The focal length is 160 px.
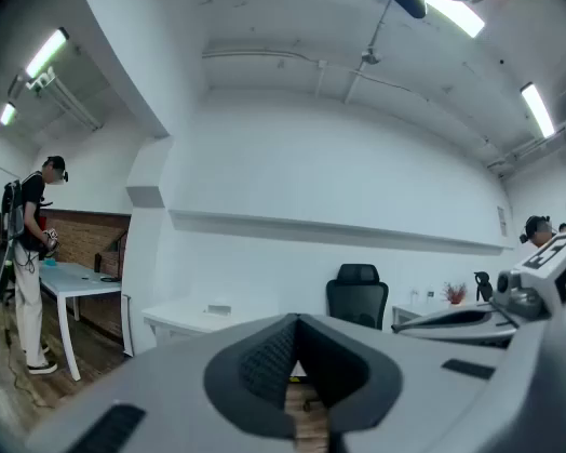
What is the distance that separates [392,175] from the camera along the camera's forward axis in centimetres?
148.6

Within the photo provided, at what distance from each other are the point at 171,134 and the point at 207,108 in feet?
2.046

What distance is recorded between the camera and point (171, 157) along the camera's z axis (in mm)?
1298

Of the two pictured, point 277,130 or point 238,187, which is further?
point 277,130

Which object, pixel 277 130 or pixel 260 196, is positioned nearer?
pixel 260 196

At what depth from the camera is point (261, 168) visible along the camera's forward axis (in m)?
1.442

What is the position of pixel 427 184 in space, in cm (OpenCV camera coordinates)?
(170.5, -53.3, 149.2)

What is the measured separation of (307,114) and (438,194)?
1.843m

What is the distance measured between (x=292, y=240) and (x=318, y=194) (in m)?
0.477

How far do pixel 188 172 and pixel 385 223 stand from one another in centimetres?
191.3

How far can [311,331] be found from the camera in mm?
85

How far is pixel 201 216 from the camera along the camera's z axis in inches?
58.52

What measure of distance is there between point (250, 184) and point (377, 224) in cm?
120.6

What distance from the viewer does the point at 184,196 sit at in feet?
4.476

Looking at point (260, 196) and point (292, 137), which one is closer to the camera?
point (260, 196)

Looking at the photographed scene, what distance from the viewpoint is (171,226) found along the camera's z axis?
1.392 metres

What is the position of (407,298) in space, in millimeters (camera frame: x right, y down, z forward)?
(1303, 764, 1331)

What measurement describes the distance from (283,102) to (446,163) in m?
2.406

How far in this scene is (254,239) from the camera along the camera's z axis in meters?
1.459

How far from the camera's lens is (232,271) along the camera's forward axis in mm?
1386

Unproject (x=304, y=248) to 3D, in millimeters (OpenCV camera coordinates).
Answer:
(189, 196, 1449)
